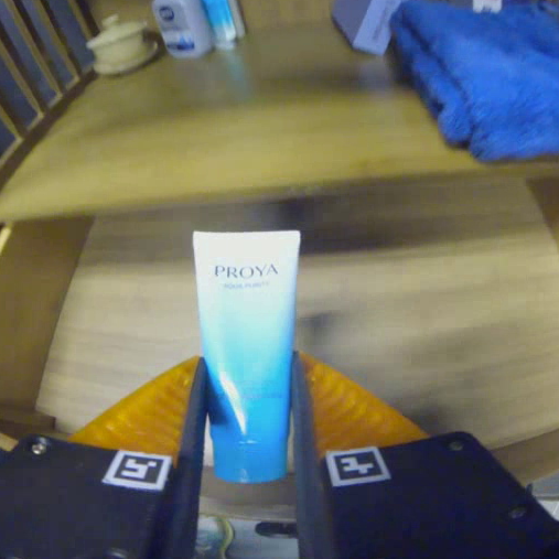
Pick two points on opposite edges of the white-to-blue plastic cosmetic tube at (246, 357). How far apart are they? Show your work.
Real size ~ 3.3 cm
Endpoints: (203, 358), (293, 356)
Size in pixels = sqrt((293 - 203)**2 + (358 - 356)**2) = 90 px
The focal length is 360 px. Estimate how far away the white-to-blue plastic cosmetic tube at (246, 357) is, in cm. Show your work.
Depth = focal length * real size / size in pixels = 360 * 3.3 / 90 = 13.2 cm
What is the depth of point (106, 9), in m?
0.40
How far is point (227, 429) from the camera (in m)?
0.12
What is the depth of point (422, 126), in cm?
22.0
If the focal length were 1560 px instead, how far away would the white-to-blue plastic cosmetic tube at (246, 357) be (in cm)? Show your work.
Depth = focal length * real size / size in pixels = 1560 * 3.3 / 90 = 57.2 cm
